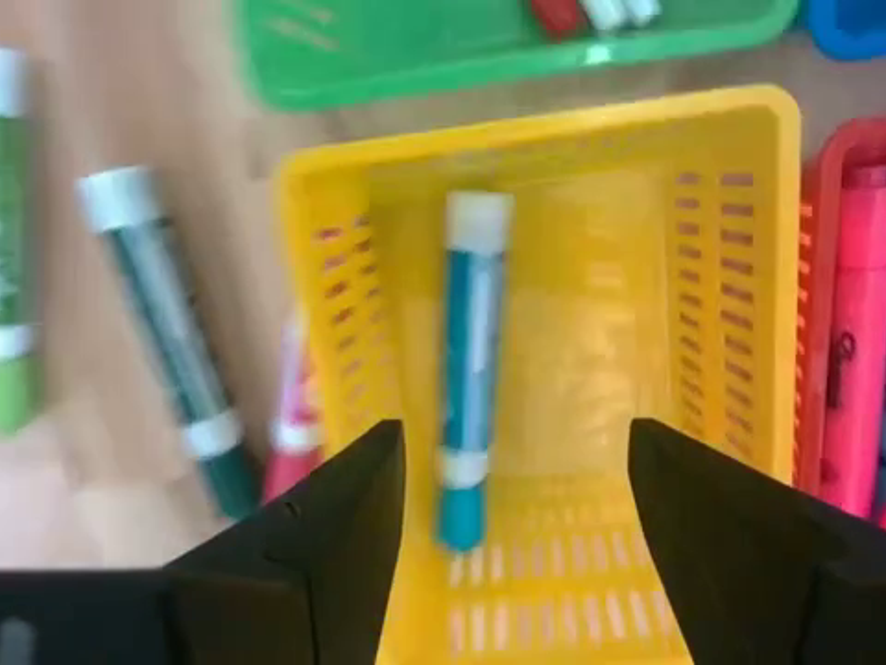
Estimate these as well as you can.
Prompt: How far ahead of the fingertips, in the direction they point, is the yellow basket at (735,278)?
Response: The yellow basket at (735,278): 2.1 inches.

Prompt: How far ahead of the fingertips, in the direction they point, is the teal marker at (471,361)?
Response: The teal marker at (471,361): 2.9 inches.

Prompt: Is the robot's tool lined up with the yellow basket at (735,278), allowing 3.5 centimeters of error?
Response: no

